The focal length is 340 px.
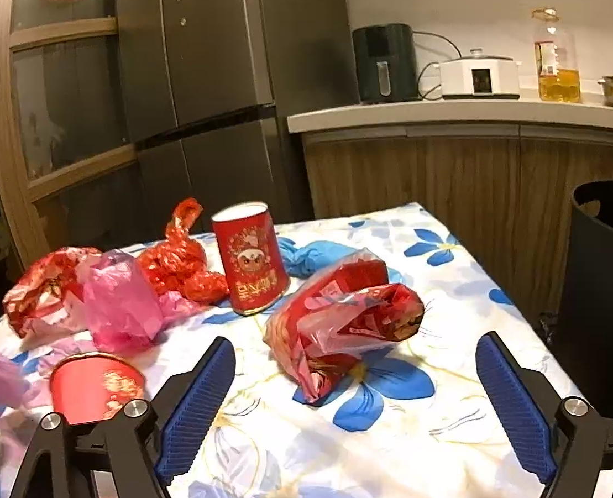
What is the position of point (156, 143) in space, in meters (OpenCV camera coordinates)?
(-0.584, -0.393, 1.151)

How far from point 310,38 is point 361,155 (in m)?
0.494

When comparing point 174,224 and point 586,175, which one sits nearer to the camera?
point 174,224

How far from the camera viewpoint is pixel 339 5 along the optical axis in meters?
1.123

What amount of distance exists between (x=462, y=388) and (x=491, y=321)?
0.275ft

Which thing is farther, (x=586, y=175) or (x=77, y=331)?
(x=586, y=175)

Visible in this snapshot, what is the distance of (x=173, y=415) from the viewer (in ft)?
0.245

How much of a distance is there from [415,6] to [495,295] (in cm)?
131.4

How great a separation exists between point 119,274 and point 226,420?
0.137m

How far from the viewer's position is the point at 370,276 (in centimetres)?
21.2

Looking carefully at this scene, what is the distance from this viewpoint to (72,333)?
30.7 cm

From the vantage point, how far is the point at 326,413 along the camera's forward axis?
0.190 metres

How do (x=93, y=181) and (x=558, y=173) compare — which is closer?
(x=558, y=173)

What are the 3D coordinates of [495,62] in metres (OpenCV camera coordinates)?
(0.547, -0.572, 0.780)

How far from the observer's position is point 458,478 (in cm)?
12.8

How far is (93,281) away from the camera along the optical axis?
225 mm

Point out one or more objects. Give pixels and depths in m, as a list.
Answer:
- flowered desk [304, 480]: 0.153 m

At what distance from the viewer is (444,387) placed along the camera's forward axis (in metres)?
0.191
